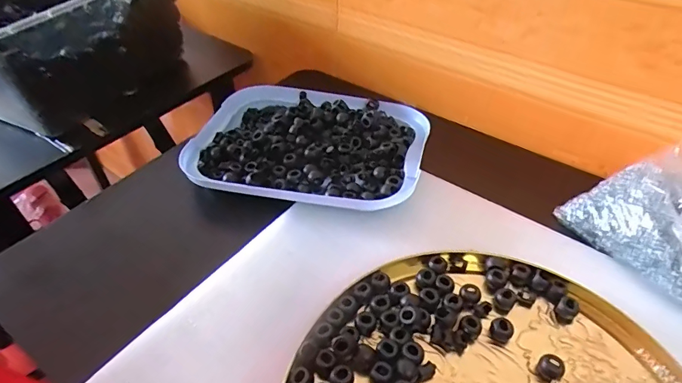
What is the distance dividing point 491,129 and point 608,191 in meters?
0.160

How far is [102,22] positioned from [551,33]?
445 millimetres

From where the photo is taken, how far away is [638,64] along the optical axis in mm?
398

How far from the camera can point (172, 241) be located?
0.494 m

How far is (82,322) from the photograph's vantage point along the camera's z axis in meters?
0.475

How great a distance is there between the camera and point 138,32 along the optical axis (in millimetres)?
506

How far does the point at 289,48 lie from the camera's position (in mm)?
660

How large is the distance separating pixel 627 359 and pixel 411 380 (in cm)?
17.2

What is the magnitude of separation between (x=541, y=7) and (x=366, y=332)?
34.6 cm

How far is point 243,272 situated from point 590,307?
0.295m

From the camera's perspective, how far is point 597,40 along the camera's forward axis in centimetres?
40.4

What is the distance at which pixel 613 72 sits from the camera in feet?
1.363

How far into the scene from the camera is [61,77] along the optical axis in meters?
0.416

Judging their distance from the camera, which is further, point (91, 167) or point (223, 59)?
point (91, 167)

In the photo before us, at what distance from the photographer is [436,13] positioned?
47.9 cm

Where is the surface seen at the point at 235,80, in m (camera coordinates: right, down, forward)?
(-0.157, -0.165, 0.632)

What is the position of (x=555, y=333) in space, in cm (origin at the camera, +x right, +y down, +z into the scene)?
(17.3, 11.4, 34.2)

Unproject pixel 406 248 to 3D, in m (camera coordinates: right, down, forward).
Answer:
(0.067, 0.058, 0.433)

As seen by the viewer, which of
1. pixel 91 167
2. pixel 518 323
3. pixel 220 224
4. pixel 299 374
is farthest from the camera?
pixel 91 167

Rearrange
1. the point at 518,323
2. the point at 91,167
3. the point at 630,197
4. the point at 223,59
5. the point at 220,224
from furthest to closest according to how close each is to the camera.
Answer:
the point at 91,167 > the point at 223,59 > the point at 220,224 > the point at 630,197 > the point at 518,323

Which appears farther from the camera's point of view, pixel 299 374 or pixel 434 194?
pixel 434 194

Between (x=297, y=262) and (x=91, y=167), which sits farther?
(x=91, y=167)

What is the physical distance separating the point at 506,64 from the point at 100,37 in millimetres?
430
